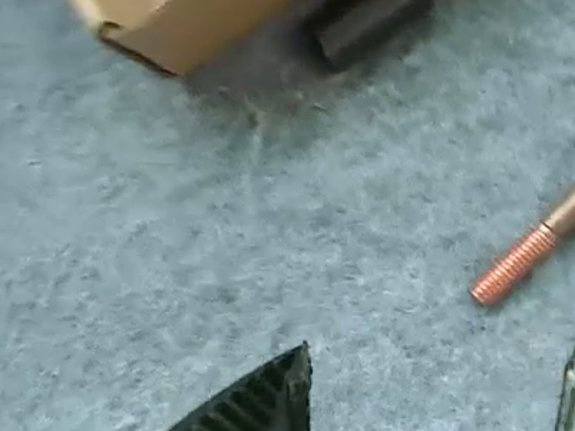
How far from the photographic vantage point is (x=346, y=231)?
0.201 meters

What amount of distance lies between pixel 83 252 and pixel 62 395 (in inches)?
1.94

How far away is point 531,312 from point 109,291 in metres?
0.135

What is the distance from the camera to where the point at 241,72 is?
0.210 metres

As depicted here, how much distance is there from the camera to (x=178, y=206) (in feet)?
0.702

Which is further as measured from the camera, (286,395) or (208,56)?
(208,56)

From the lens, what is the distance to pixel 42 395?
8.86 inches

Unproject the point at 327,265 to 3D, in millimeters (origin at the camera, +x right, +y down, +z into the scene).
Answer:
(13, 16, 202)

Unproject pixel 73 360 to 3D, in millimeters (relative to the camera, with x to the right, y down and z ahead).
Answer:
(-71, 49, 222)

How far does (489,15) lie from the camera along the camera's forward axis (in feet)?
0.631

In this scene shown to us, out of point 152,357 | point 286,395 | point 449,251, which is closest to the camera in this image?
point 286,395

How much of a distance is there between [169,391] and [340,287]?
6.7 cm

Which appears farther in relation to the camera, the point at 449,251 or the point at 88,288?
the point at 88,288

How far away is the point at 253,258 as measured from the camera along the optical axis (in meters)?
0.208

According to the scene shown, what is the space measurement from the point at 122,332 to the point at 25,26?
0.348 ft

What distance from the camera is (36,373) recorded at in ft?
0.740

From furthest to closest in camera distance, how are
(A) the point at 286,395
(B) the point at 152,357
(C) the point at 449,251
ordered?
(B) the point at 152,357, (C) the point at 449,251, (A) the point at 286,395

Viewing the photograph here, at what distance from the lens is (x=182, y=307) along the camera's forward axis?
0.214 metres

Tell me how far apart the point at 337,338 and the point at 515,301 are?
5.6 centimetres

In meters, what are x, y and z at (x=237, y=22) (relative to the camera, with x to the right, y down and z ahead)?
(-0.014, -0.057, 0.198)

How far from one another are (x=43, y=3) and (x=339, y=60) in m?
0.103

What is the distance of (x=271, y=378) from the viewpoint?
11.6 cm
